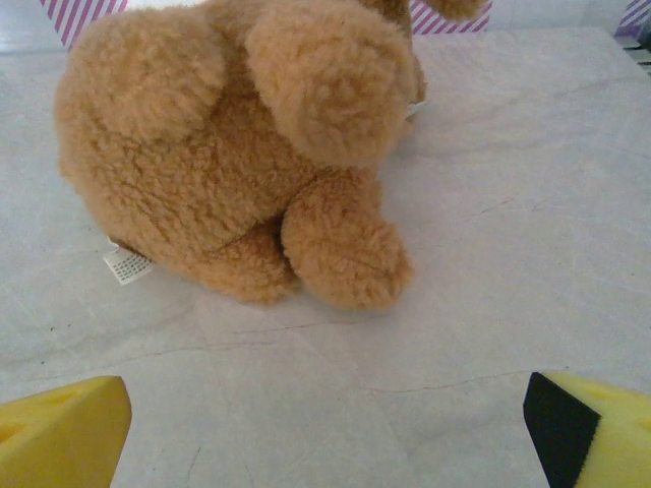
lateral correction for the brown plush toy: Left
fingertip plane to the brown plush toy: 8.6 cm
